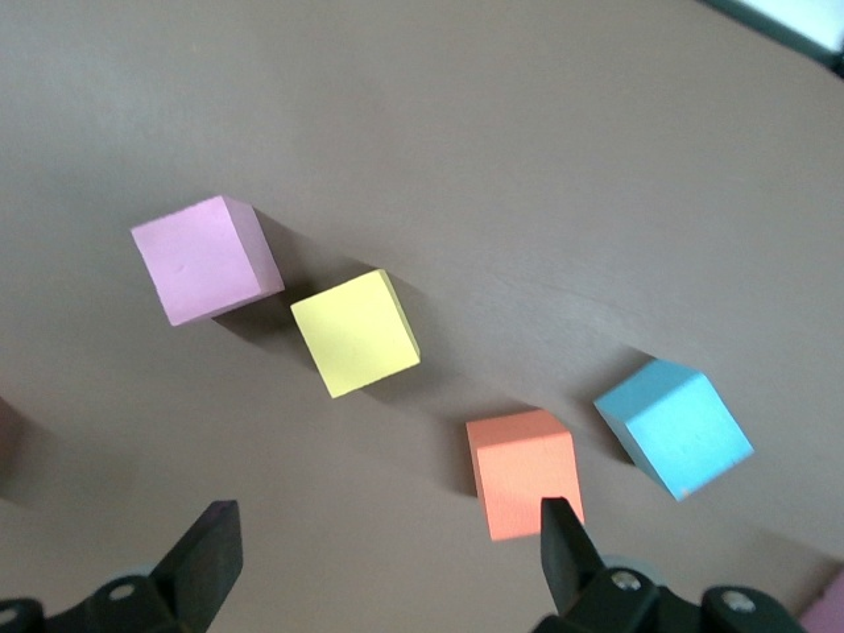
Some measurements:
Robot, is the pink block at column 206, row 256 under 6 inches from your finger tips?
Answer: nope
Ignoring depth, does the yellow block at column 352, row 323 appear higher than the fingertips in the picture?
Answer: yep
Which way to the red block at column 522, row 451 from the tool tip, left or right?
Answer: right
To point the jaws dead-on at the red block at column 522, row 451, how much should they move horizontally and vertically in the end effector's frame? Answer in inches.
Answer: right 2.9 inches, down 1.6 inches
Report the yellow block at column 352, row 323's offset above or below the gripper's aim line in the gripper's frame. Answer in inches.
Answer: up 1.6 inches
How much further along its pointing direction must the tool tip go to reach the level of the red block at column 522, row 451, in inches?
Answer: 5.7 inches
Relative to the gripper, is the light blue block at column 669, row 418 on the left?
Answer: nope
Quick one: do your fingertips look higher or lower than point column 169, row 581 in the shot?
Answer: higher
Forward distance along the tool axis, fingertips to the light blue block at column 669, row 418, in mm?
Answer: 151 millimeters
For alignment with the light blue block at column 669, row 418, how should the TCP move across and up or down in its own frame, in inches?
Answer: right 6.5 inches, down 0.8 inches
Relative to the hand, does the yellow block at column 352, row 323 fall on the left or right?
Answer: left
